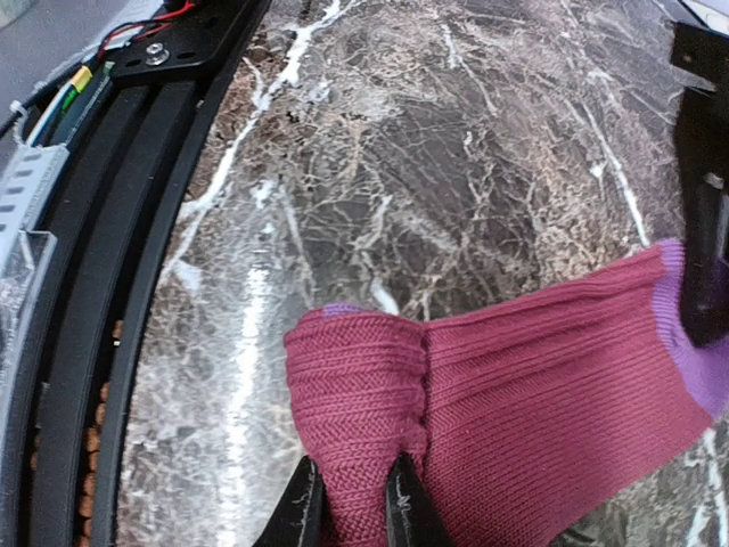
Prompt: Which is nearer to the camera, would you say: the spot at pixel (465,67) or the spot at pixel (581,177)?
[A] the spot at pixel (465,67) [B] the spot at pixel (581,177)
Response: B

Prompt: Is the spot at pixel (56,246) or is the spot at pixel (652,483) the farther one from the camera?
[A] the spot at pixel (56,246) [B] the spot at pixel (652,483)
Response: A

Prompt: Any idea how far the spot at pixel (661,475) is from the spot at pixel (56,246)?
[A] 117 cm [B] 70 cm [C] 42 cm [D] 25 cm
Response: D

Prompt: is the camera less than 10 cm away from the spot at pixel (300,524)
[A] Yes [B] No
Response: A

